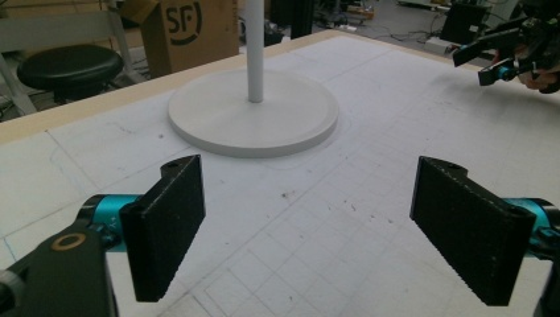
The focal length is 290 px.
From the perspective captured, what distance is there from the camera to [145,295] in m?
0.070

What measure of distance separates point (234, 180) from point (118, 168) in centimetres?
10.9

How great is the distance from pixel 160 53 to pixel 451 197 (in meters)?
1.801

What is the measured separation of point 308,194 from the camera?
25.0cm

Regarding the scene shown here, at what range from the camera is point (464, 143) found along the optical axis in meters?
0.330

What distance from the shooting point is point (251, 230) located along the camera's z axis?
216mm

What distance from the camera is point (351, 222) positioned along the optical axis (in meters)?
0.228

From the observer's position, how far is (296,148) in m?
0.293

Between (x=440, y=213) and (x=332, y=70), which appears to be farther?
(x=332, y=70)

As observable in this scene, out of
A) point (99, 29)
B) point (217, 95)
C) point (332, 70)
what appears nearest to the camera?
point (217, 95)

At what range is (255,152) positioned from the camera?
282 millimetres

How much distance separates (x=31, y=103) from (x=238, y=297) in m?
1.804

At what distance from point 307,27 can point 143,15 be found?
837mm

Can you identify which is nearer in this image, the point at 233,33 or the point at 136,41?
the point at 233,33

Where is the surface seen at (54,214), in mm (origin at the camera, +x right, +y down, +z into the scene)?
(-172, 43, 217)

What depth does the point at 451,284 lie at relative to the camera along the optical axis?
190mm

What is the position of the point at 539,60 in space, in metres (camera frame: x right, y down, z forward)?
(0.328, -0.125, 0.360)

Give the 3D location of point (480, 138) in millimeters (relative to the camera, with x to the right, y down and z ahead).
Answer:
(239, -25, 341)

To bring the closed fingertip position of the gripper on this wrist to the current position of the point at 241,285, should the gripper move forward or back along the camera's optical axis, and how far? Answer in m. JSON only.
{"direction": "forward", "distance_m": 0.067}

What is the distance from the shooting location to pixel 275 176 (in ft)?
0.872

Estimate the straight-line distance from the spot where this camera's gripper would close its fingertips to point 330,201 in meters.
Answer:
0.138

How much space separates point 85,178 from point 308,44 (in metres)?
0.506

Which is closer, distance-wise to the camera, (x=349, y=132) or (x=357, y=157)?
(x=357, y=157)

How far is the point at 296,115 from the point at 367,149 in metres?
0.089

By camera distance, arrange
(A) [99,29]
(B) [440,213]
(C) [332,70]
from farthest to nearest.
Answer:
1. (A) [99,29]
2. (C) [332,70]
3. (B) [440,213]

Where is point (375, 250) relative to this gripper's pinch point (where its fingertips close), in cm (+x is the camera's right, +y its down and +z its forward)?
(6.0, 5.9, 9.4)

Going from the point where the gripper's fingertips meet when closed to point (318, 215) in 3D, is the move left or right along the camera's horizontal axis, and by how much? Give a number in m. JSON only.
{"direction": "right", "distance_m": 0.022}
